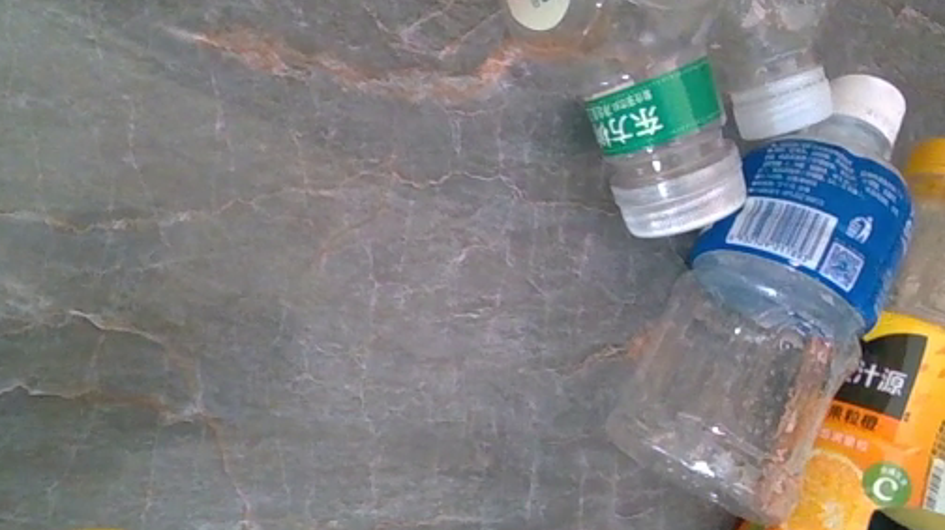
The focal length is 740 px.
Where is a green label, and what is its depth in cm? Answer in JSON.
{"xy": [642, 115], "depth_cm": 21.7}
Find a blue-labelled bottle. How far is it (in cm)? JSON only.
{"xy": [750, 353], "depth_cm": 23.0}
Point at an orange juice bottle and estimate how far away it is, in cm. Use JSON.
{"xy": [884, 441], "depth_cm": 25.6}
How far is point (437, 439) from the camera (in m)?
0.24
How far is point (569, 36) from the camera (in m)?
0.21
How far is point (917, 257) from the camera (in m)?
0.28
